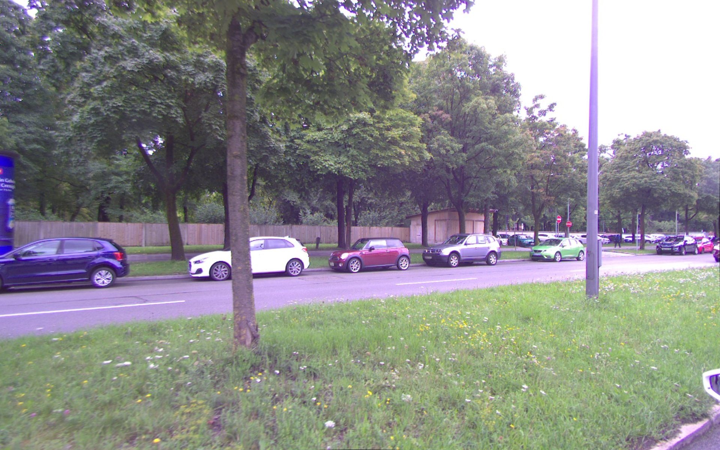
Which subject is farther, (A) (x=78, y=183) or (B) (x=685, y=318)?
(A) (x=78, y=183)

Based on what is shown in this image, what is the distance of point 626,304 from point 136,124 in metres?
13.1

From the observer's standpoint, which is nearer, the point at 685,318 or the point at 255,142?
the point at 685,318

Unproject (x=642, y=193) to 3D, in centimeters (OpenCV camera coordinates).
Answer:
(2639, -313, 3482)

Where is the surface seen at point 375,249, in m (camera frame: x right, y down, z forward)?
(0.55, 0.91, 15.80)

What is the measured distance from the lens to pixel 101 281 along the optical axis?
10.7 metres

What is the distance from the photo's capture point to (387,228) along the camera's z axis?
42.5m

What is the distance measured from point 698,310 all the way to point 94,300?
1150 cm

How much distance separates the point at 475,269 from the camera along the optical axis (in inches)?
589

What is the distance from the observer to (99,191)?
1357 inches

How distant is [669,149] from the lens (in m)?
33.0

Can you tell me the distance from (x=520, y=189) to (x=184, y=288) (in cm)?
2636

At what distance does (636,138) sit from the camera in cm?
3397

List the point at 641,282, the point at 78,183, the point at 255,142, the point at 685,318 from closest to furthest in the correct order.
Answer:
the point at 685,318 → the point at 641,282 → the point at 255,142 → the point at 78,183

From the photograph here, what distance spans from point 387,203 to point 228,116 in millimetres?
42702

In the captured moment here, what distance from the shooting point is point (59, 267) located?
33.5 feet

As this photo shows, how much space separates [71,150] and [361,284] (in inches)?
474

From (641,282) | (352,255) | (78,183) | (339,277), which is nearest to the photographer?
(641,282)

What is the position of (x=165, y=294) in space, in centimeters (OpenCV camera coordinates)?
(-478, 156, 893)

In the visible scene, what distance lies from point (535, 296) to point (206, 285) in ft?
27.6

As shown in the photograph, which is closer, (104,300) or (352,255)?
(104,300)

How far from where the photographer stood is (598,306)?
5946 mm

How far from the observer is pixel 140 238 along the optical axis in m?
29.5
